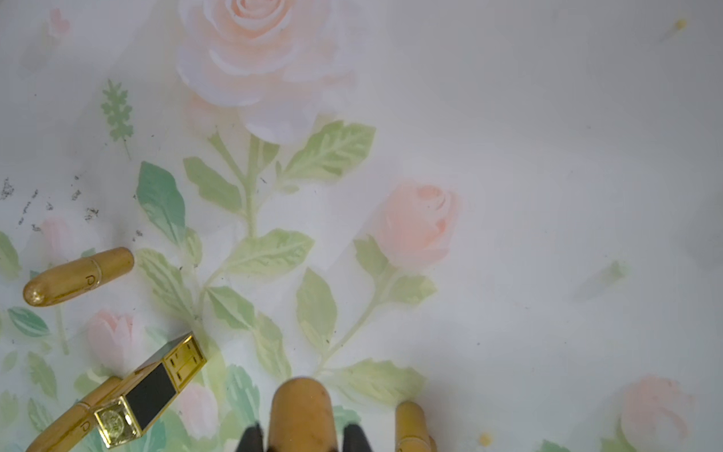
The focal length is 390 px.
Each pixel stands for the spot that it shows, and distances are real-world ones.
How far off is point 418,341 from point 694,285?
0.141 meters

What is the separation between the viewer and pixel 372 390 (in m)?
0.247

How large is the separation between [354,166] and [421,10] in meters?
0.085

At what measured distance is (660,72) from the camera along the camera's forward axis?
0.697ft

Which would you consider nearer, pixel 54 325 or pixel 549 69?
pixel 549 69

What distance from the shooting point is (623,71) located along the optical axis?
213mm

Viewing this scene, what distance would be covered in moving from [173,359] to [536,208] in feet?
0.741

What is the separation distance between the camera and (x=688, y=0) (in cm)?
20.7

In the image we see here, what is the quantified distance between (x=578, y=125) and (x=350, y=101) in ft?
0.387

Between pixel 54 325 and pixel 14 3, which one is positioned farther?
pixel 54 325

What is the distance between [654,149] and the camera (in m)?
0.218

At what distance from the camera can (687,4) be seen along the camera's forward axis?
207mm

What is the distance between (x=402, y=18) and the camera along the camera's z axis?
8.38 inches

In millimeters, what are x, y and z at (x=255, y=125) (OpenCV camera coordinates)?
(-66, -57, 225)

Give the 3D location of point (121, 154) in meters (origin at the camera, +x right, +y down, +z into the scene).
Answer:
(-0.160, -0.044, 0.232)

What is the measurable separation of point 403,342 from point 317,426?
14.8cm

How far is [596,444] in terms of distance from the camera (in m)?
0.245

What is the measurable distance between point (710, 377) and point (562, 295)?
0.082 meters

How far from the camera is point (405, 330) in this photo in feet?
0.787

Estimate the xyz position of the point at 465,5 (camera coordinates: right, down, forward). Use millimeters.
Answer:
(52, -107, 211)

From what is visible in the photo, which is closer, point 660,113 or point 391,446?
point 660,113
